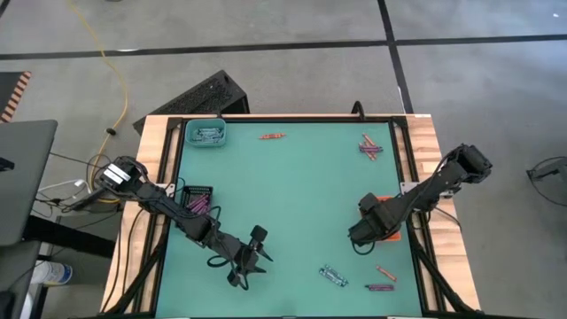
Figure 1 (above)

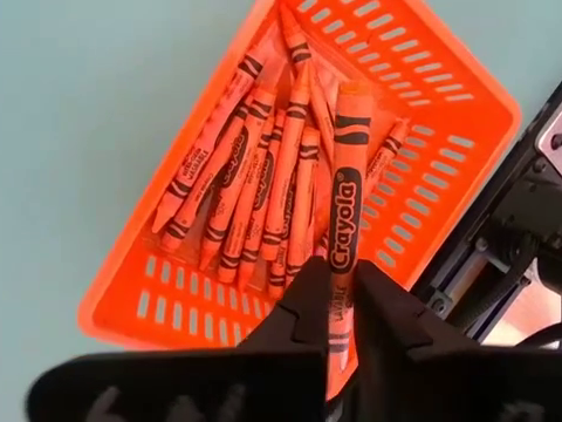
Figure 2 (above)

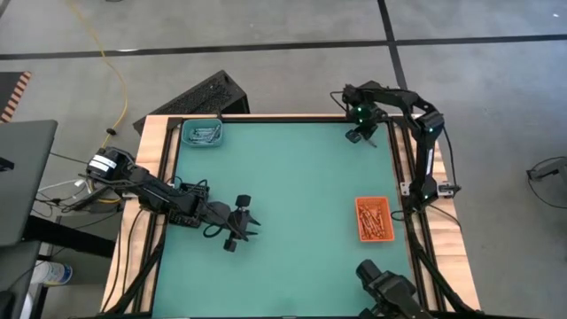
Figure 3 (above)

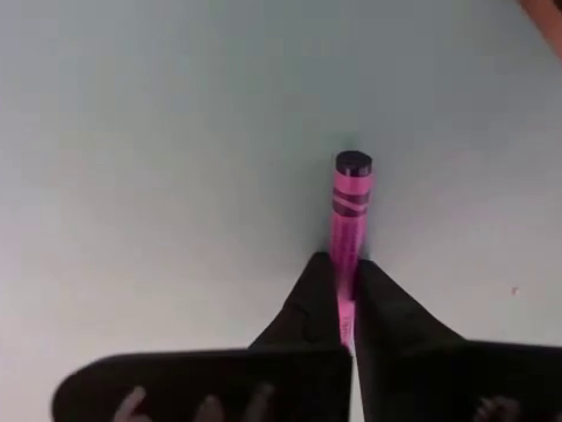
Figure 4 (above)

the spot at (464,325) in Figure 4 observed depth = 0.111 meters
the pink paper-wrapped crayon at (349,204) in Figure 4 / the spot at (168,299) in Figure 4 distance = 0.059 meters
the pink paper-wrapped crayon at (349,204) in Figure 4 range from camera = 0.087 meters
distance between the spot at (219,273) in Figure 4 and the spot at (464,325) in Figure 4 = 0.075 meters
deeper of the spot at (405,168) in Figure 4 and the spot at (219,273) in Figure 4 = The spot at (219,273) in Figure 4
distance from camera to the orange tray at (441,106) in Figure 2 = 0.172 meters
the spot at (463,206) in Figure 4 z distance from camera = 0.086 meters
